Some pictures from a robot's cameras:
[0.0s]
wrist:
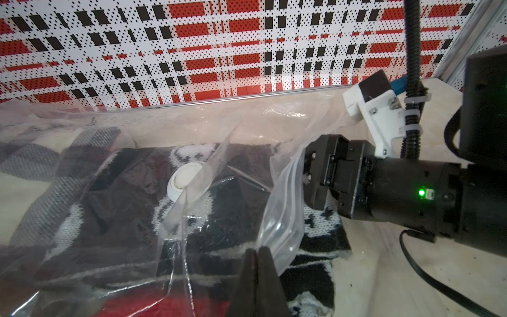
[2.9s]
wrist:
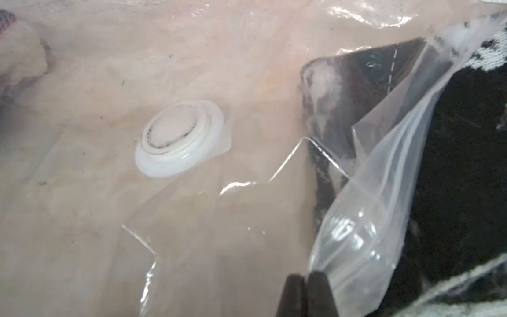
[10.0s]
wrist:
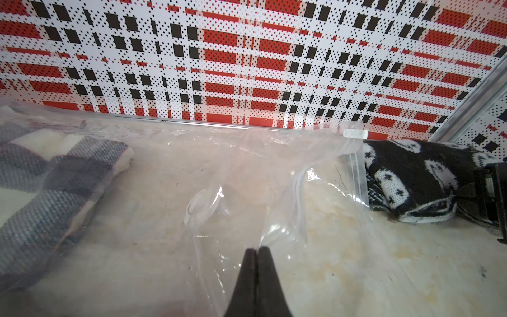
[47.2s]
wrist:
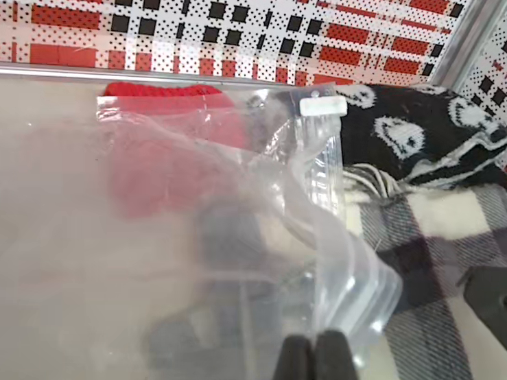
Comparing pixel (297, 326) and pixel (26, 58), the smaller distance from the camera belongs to pixel (297, 326).
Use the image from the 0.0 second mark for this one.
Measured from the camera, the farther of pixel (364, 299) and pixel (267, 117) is pixel (267, 117).
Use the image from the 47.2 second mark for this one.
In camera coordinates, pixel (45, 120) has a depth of 45.3 cm.
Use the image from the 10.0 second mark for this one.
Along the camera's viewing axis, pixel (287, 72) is 42.6 cm out.
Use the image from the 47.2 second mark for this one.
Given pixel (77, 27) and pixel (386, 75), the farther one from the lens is pixel (386, 75).
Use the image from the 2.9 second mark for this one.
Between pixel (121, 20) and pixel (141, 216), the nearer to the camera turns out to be pixel (141, 216).
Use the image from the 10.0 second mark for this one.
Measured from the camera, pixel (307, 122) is 52.2 cm away.
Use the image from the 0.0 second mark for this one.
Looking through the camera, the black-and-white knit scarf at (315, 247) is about 19.7 cm away.
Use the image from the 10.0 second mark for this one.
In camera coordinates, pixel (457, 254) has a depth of 28.7 cm.
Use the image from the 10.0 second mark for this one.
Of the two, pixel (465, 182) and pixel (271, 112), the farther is pixel (271, 112).
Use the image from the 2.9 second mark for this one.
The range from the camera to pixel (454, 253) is 12.1 cm.
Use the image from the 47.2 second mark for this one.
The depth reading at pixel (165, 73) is 59.1 cm.
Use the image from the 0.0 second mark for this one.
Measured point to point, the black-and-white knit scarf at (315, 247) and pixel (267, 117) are 27.1 cm apart.
